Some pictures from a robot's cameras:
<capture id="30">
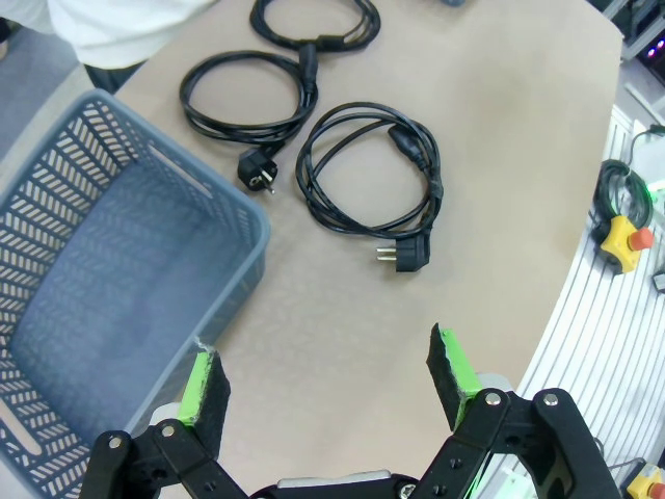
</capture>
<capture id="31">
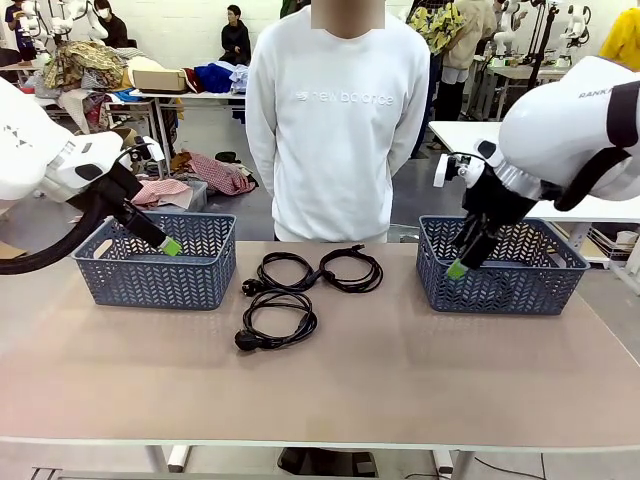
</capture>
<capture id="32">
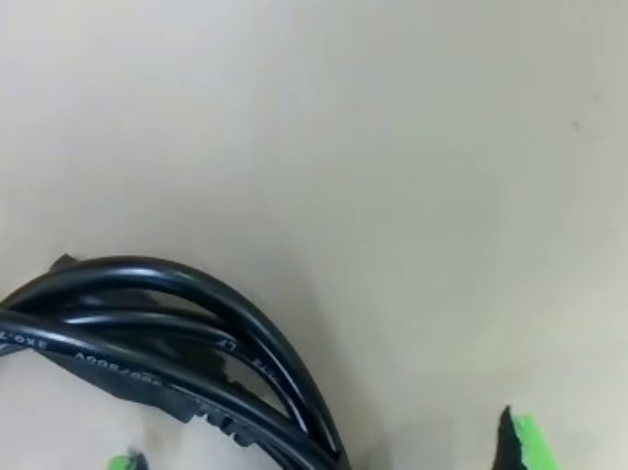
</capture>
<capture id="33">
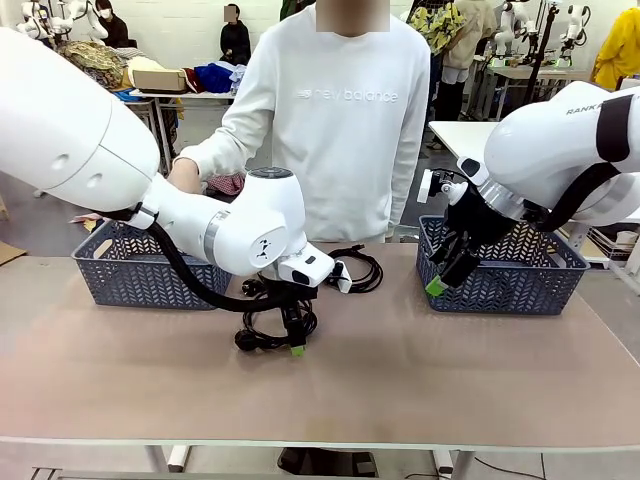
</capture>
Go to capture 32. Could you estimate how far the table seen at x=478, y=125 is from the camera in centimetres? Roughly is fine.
about 14 centimeters
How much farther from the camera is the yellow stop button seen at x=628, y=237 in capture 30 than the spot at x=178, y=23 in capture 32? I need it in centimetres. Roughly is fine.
39 centimeters
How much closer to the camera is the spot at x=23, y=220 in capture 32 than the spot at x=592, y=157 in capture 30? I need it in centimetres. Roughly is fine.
31 centimeters
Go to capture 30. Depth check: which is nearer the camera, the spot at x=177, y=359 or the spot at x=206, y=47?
the spot at x=177, y=359
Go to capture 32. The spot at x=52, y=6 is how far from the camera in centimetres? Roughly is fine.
about 13 centimeters
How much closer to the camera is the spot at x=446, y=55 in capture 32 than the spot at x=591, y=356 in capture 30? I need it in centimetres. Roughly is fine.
40 centimeters
